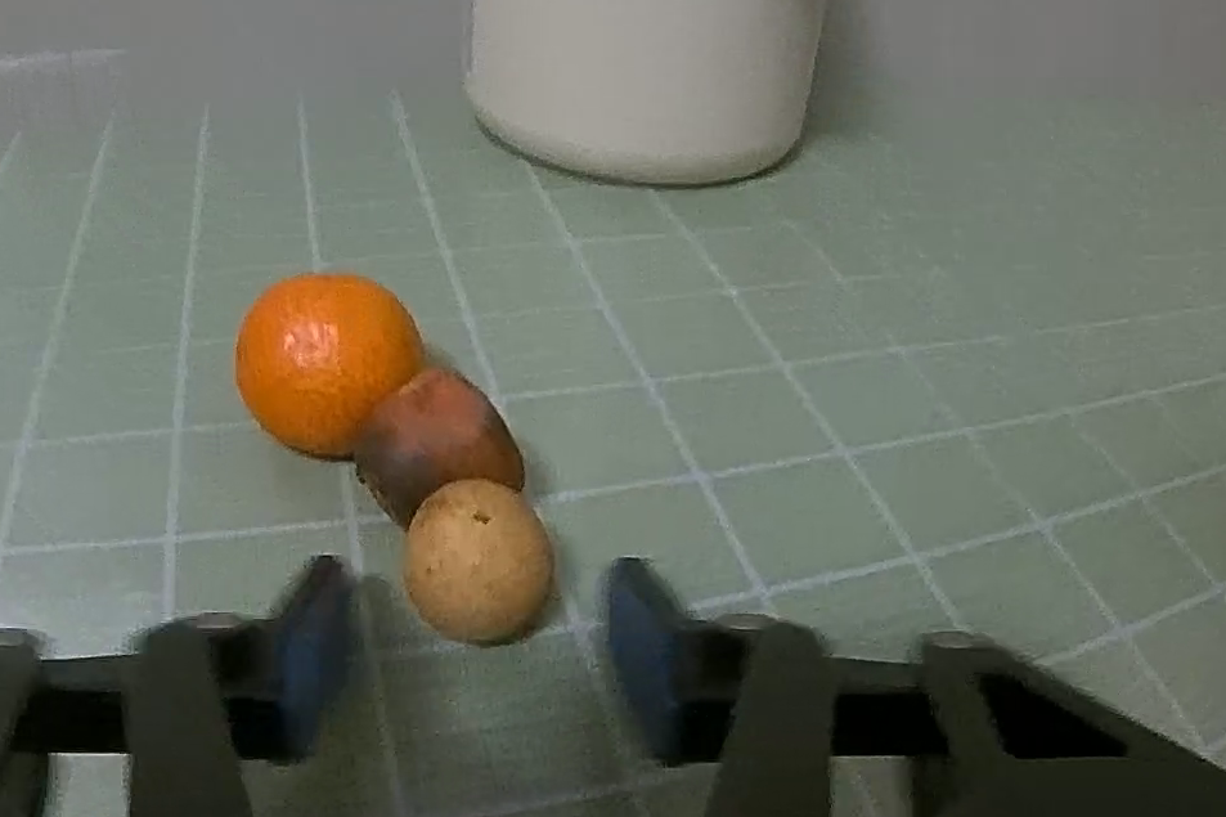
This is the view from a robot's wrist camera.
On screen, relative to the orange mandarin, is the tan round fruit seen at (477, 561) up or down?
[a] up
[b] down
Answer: b
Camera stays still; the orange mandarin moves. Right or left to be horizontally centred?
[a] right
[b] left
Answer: a
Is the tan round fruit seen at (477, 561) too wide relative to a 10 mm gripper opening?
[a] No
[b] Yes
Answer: b
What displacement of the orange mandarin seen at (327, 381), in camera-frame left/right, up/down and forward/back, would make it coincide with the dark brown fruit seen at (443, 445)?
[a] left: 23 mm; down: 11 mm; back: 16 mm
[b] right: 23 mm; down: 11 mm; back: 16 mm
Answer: b
